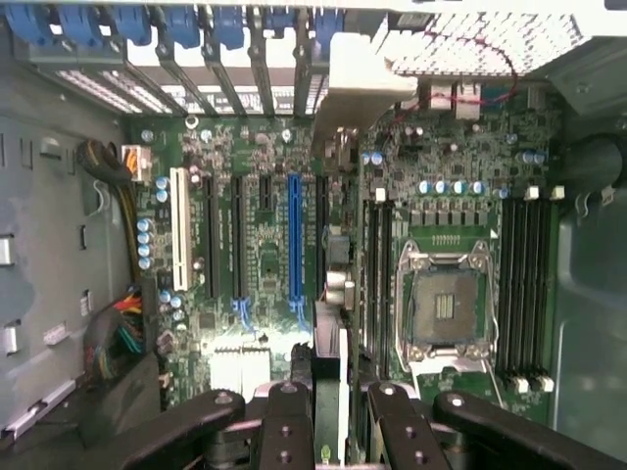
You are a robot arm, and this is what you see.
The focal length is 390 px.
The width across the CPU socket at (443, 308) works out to 7.3 cm.
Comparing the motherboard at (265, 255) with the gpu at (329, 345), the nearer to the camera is the gpu.
